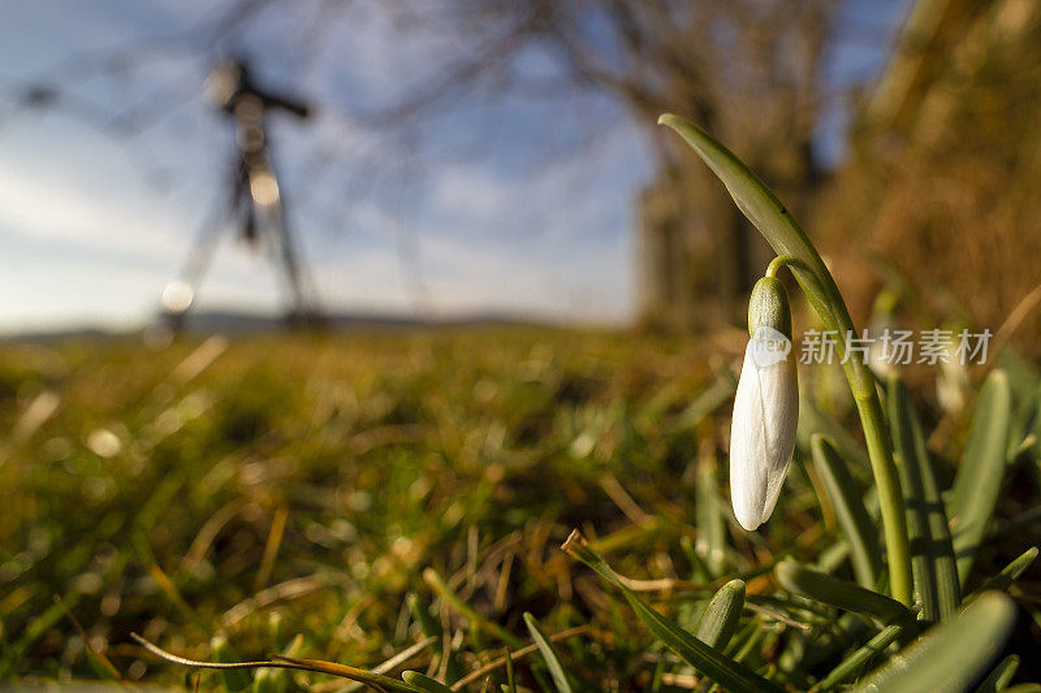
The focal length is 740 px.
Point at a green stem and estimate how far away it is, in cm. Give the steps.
Location: (830, 317)
Endpoints: (682, 118), (908, 602)
Apparent size = √((908 - 682)² + (602 - 118)²) = 534 px
Physical size ≈ 5.7 cm
Distance from the camera = focal length · physical size / apparent size = 740 · 5.7 / 534 = 7.9 cm
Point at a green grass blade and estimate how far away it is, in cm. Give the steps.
Location: (923, 510)
Endpoints: (894, 375), (944, 616)
Apparent size = √((944 - 894)² + (616 - 375)²) = 246 px
Physical size ≈ 3.2 cm
Distance from the camera = focal length · physical size / apparent size = 740 · 3.2 / 246 = 9.6 cm
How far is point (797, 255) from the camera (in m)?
0.078
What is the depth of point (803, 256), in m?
0.077
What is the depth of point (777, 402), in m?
0.073
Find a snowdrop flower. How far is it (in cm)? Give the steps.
Location: (764, 407)
Endpoints: (751, 529), (774, 277)
Apparent size = √((774 - 751)² + (529 - 277)²) = 253 px
Physical size ≈ 2.5 cm
Distance from the camera = focal length · physical size / apparent size = 740 · 2.5 / 253 = 7.3 cm
